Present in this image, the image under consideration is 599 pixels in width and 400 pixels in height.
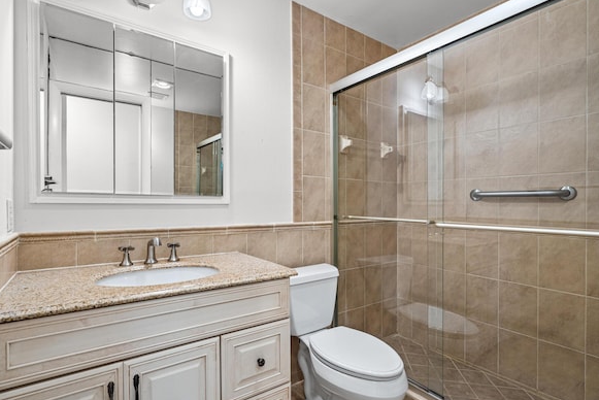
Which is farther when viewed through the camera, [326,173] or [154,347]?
[326,173]

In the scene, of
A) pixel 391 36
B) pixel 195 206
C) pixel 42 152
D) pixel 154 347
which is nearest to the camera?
pixel 154 347

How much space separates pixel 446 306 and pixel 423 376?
15.8 inches

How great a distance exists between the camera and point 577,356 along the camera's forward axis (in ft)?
4.85

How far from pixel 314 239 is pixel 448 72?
4.07 ft

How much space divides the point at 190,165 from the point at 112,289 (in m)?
0.76

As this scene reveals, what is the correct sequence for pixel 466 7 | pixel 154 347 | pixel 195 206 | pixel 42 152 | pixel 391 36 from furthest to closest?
pixel 391 36 > pixel 466 7 > pixel 195 206 > pixel 42 152 > pixel 154 347

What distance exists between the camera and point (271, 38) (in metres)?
1.89

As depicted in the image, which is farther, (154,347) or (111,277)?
(111,277)

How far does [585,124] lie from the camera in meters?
1.37

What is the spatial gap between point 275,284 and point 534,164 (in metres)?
1.42

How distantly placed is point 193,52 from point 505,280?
2.10 m

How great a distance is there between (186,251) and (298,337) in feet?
2.62

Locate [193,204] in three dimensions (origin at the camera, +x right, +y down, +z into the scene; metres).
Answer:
(-0.56, 0.02, 1.60)

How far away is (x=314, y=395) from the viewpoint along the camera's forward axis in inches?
68.0

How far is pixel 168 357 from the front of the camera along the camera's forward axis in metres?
1.02

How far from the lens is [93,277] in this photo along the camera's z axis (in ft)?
3.78

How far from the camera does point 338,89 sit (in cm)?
212

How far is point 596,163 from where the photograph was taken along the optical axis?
4.36 ft

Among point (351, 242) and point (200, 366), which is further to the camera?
point (351, 242)

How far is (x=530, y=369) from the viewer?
1667 millimetres

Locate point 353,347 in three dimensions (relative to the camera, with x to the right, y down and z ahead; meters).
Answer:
(0.26, 0.73, 1.56)

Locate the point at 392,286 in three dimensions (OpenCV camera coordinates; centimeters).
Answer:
(60, 55, 205)
